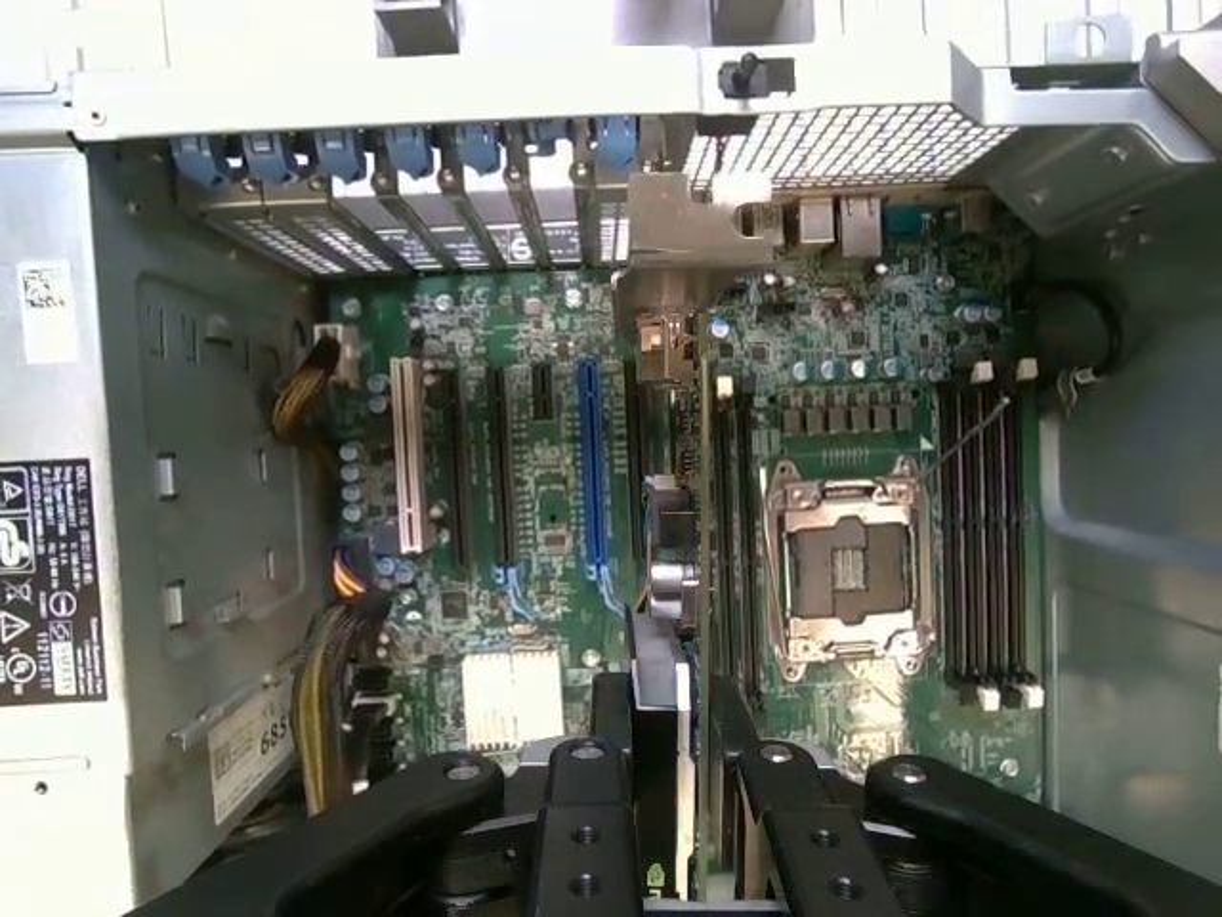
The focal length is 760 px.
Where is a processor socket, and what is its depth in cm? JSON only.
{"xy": [846, 545], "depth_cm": 34.4}
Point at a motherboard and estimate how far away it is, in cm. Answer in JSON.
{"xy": [506, 438], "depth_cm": 33.9}
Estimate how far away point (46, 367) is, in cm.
19.4
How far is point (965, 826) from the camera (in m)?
0.100
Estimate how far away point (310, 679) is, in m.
0.262
